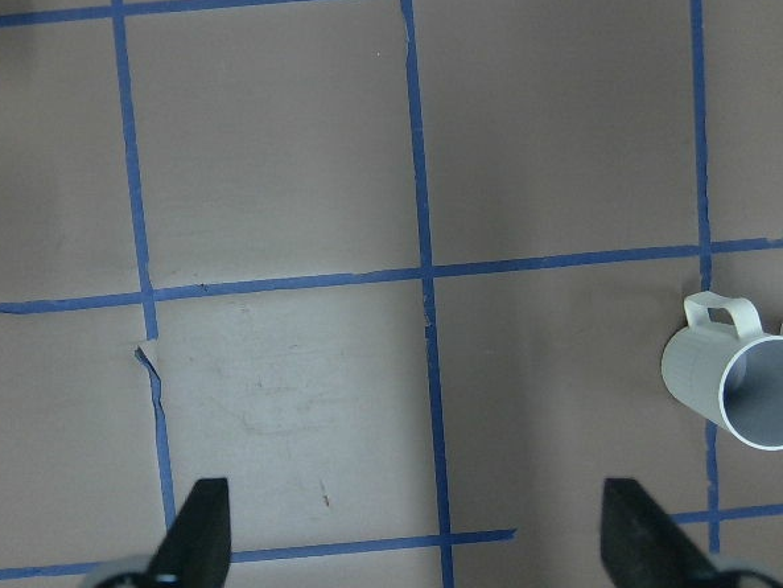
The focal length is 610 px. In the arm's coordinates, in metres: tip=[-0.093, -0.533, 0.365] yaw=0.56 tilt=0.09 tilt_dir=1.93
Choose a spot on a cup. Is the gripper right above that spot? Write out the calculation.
Cup: pixel (722, 369)
Spot straight below the gripper: (375, 328)
Gap right in the image ~ 0.251 m
Gap up in the image ~ -0.025 m
Image right, in the arm's axes = (cos(yaw), sin(yaw)) = (cos(0.56), sin(0.56)) = (0.847, 0.531)
Image up, in the arm's axes = (-sin(yaw), cos(yaw)) = (-0.531, 0.847)
Move = gap right * image right + gap up * image up = 0.251 * (0.847, 0.531) + (-0.025) * (-0.531, 0.847) = (0.226, 0.112) m
Goal = tip + move = (-0.093, -0.533) + (0.226, 0.112) = (0.133, -0.421) m
Distance to move = sqrt(0.226**2 + 0.112**2) = 0.252 m
Lined up (within 0.02 m)? 0.252 >= 0.02, so no
